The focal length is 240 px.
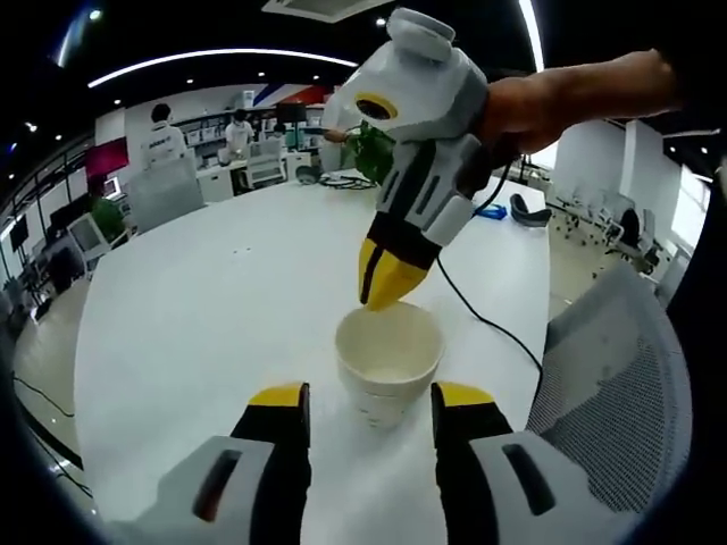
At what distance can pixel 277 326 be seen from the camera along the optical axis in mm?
316

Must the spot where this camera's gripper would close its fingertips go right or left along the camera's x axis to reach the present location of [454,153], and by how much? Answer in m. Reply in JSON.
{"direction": "right", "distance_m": 0.051}

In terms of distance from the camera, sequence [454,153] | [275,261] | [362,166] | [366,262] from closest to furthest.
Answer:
[454,153], [366,262], [275,261], [362,166]

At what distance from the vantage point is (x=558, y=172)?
11.105ft

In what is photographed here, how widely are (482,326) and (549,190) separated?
324.0 centimetres

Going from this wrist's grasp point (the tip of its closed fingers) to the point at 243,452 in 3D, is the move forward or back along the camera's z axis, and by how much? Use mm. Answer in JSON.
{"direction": "back", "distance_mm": 77}

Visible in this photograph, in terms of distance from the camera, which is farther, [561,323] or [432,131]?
[561,323]

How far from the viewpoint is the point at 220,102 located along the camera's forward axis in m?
3.394

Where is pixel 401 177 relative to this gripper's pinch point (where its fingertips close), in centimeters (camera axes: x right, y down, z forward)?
(2.7, -12.2, 4.5)

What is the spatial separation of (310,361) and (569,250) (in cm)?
361.4

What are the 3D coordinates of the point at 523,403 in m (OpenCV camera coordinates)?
(0.181, 0.154, 0.208)

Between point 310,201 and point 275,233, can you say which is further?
point 310,201

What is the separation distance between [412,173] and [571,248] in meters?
3.727

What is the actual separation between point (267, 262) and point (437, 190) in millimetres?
416

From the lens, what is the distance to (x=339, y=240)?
0.552 metres

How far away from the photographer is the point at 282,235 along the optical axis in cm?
57.3

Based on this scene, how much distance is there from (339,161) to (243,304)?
130.5 centimetres

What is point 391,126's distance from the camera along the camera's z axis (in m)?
0.145

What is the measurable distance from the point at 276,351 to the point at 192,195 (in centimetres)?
139.7

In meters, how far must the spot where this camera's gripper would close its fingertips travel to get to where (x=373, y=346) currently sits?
0.040

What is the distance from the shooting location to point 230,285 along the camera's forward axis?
1.280ft

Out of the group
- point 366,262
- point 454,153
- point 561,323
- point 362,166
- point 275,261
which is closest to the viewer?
point 454,153

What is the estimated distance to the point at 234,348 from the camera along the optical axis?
0.275 m

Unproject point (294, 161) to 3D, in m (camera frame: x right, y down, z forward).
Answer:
(-1.016, -1.509, 2.913)

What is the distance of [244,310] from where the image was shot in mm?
338

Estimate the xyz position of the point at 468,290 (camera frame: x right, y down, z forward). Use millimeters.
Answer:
(174, 31, 396)

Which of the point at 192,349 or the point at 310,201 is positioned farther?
the point at 310,201
